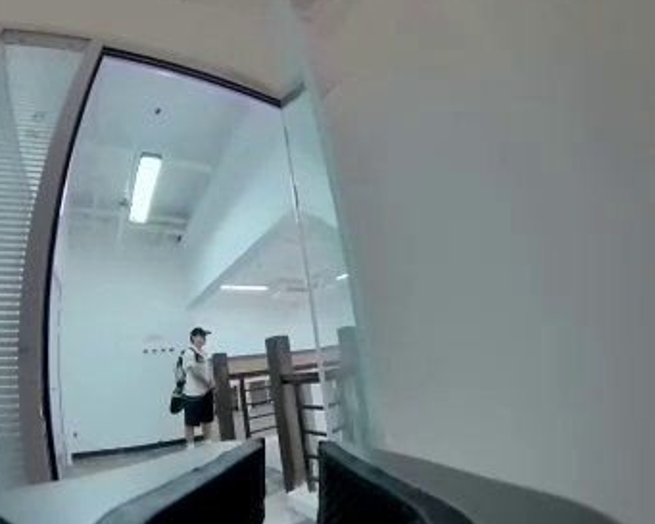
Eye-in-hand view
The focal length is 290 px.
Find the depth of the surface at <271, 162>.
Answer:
244.9 centimeters.
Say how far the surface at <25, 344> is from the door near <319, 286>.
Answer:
Roughly 94.7 centimeters.
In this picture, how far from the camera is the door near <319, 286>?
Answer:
About 111.0 centimeters from the camera.
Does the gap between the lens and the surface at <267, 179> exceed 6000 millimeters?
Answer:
no
